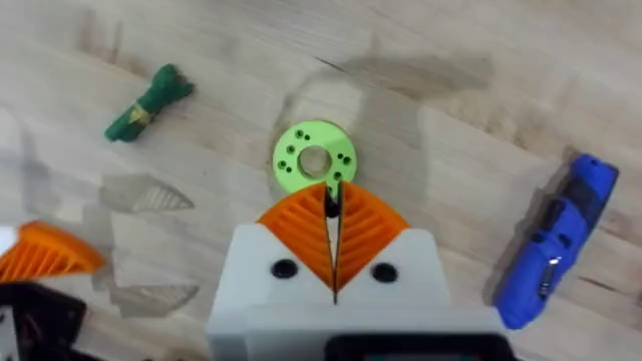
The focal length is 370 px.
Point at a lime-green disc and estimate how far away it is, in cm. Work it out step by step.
Position in the image: (313, 161)
Endpoints: (274, 154), (356, 161)
Size in pixels = sqrt((356 - 274)^2 + (161 - 154)^2) = 82 px
Actual size: about 8.7 cm
Depth = focal length * actual size / size in pixels = 370 * 8.7 / 82 = 39.3 cm
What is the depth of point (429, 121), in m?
0.399
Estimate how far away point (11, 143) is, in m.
0.406
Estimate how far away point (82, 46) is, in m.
0.383
